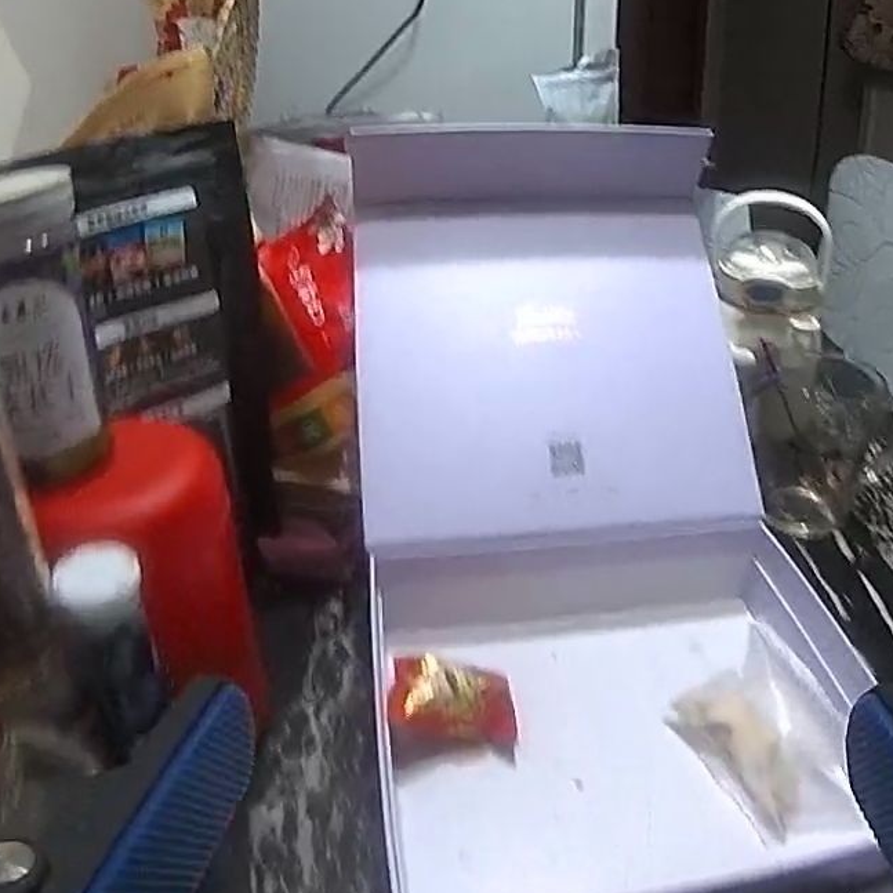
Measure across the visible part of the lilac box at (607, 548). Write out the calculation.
Physical size ≈ 22.5 cm
Edge pixels: (370, 568), (771, 535)
Apparent size = √((771 - 370)² + (568 - 535)²) = 402 px
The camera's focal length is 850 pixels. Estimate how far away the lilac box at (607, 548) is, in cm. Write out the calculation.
Depth = focal length · physical size / apparent size = 850 · 22.5 / 402 = 47.6 cm
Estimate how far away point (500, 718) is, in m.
0.39
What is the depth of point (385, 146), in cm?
47.4
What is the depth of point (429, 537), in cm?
43.9
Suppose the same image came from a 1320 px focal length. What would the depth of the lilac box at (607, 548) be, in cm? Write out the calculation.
Depth = focal length · physical size / apparent size = 1320 · 22.5 / 402 = 73.9 cm
